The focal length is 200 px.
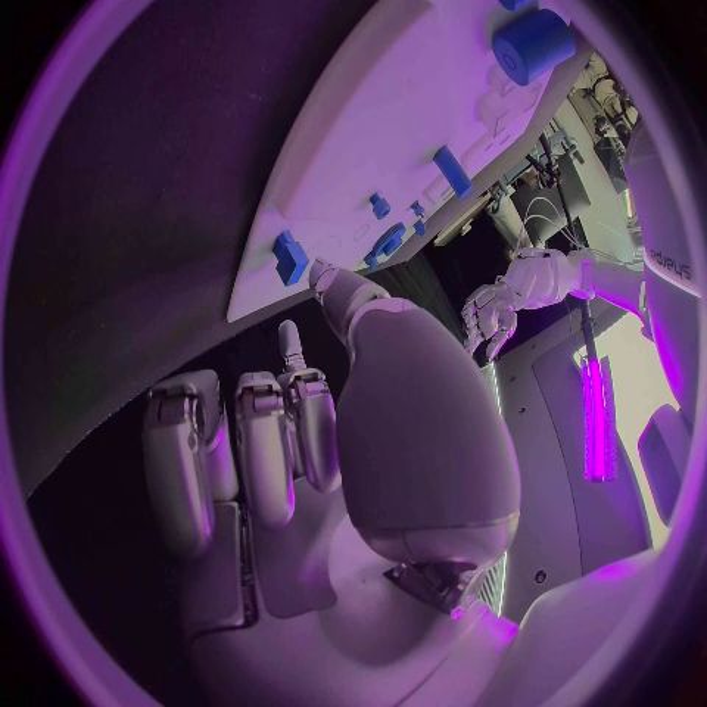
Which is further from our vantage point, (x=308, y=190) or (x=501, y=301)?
(x=501, y=301)

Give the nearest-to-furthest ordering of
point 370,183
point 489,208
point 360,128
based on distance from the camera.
point 360,128 → point 370,183 → point 489,208

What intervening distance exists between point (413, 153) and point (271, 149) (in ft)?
0.319

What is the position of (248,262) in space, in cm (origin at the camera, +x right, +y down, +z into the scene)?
(-6.9, -5.0, 12.3)

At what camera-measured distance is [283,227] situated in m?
0.118

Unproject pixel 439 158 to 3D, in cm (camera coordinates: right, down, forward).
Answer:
(7.4, -12.6, 12.2)

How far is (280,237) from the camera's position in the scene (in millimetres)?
122

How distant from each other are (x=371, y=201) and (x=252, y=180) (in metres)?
0.089

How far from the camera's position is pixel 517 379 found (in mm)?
1833

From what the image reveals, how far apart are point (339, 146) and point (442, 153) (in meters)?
0.107

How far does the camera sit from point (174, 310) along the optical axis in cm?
10.5

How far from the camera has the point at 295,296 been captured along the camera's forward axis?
0.263 m

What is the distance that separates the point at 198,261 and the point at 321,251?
121 mm

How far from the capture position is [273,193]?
0.284ft

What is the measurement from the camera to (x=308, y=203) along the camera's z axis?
9.6 centimetres

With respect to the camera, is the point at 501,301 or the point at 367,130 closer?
the point at 367,130

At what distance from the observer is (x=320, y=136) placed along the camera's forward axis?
64 mm

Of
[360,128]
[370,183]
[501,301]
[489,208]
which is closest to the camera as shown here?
[360,128]

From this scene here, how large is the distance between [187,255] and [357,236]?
0.579 ft

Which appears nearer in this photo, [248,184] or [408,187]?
[248,184]

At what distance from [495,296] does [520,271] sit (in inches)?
2.94

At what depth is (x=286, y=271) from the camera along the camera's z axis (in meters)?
0.127

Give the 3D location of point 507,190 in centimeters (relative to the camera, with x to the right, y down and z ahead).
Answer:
(99.2, -80.7, 84.0)
